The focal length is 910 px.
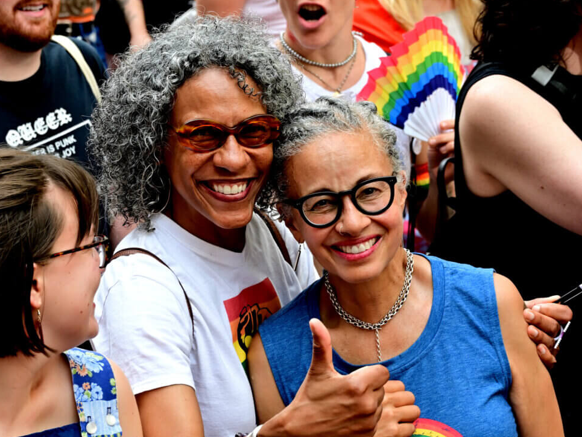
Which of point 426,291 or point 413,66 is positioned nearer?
point 426,291

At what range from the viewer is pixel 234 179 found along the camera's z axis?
7.38ft

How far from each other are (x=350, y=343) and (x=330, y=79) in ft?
5.84

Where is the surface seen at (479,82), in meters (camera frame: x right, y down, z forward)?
(0.54, -0.39, 2.59)

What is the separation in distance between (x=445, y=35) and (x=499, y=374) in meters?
1.70

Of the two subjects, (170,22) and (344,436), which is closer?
(344,436)

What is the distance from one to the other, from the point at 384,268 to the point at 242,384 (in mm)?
437

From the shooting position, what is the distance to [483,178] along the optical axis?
265cm

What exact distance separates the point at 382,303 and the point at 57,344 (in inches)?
29.6

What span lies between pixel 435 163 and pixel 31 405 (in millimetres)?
1890

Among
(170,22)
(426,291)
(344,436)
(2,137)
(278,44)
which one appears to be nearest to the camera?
(344,436)

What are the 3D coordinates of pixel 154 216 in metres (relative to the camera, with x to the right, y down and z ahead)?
(-0.35, -0.01, 2.36)

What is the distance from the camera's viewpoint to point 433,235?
3362 millimetres

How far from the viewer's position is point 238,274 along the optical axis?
7.72 feet

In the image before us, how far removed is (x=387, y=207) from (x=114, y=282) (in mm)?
670

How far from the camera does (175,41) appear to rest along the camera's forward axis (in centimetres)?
235

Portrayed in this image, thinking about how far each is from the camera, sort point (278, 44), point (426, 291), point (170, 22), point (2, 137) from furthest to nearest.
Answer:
point (170, 22)
point (278, 44)
point (2, 137)
point (426, 291)

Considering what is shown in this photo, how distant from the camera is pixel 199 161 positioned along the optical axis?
7.41ft

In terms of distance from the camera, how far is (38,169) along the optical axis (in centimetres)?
195

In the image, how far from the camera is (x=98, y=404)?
76.9 inches

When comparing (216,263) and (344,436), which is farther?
(216,263)

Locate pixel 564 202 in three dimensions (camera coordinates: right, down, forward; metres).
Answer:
(0.76, -0.04, 2.49)

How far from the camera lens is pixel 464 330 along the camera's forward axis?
2.12 metres
